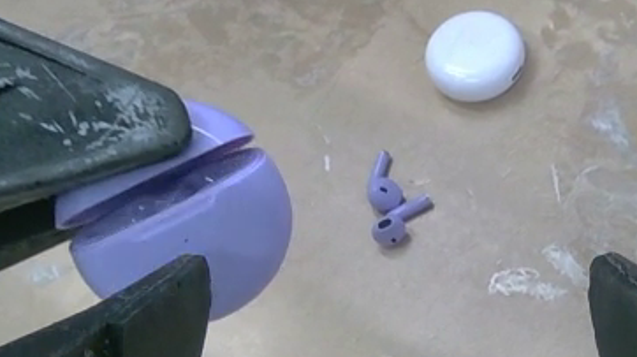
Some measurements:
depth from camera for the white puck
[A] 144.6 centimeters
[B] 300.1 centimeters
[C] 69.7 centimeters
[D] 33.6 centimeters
D
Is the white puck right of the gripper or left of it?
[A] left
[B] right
B
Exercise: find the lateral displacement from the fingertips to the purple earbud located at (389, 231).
Left 0.5 centimeters
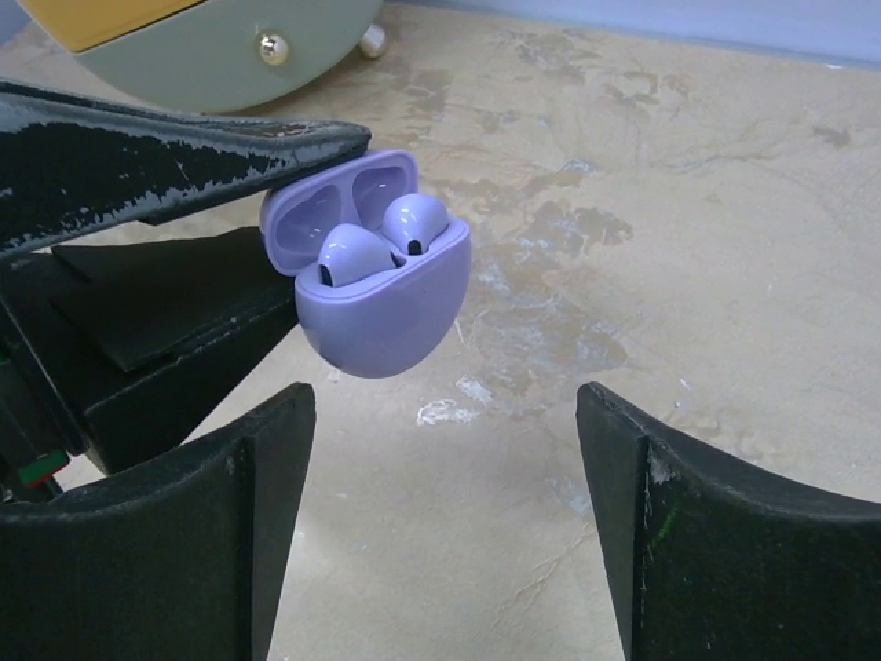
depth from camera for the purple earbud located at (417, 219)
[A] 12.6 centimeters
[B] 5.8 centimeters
A
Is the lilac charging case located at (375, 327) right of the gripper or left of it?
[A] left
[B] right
A
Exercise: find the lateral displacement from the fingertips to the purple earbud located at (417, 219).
Left 0.6 centimeters
